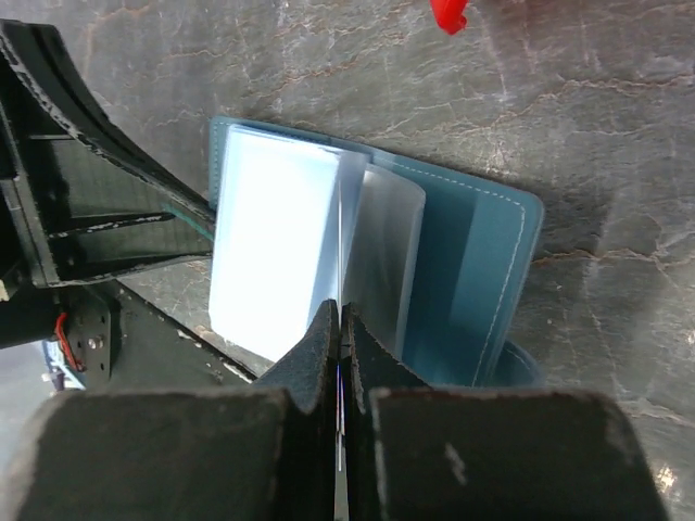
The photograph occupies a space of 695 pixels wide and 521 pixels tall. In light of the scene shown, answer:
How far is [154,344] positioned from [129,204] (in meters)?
0.136

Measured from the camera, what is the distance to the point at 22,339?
33.1 centimetres

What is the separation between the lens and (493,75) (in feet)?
0.452

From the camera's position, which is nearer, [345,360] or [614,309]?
[345,360]

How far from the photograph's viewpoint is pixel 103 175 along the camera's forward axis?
17.8 centimetres

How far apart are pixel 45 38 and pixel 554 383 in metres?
0.228

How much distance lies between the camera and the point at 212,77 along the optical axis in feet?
0.725

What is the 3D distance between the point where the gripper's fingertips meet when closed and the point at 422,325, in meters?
0.033

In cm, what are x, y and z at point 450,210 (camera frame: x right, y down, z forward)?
(3.6, -1.8, 14.7)

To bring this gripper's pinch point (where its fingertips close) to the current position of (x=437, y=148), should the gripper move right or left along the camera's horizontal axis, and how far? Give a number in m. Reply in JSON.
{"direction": "right", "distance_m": 0.035}

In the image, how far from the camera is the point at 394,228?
0.155 meters

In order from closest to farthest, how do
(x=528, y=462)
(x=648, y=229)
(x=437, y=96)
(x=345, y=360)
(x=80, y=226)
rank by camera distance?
(x=528, y=462), (x=345, y=360), (x=648, y=229), (x=437, y=96), (x=80, y=226)

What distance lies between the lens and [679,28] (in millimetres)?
109

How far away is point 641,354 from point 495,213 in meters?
0.059

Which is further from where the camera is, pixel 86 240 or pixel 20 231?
pixel 86 240

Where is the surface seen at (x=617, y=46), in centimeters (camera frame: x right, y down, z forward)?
(7.6, -6.0, 11.7)

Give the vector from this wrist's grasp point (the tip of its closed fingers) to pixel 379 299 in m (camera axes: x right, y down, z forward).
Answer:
(0.015, -0.004, 0.012)

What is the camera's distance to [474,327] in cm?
14.6

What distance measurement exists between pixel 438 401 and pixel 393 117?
14.4cm

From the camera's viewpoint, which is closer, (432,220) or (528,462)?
(528,462)

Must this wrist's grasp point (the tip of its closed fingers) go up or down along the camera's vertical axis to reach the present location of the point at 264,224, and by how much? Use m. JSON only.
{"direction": "up", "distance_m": 0.034}

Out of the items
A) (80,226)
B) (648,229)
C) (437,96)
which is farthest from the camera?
(80,226)

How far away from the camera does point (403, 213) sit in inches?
6.02

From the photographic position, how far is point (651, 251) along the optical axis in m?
0.119

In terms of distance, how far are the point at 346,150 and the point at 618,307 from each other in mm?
103

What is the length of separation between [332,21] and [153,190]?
105 millimetres

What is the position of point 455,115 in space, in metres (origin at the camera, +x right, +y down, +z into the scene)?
(0.038, -0.051, 0.147)
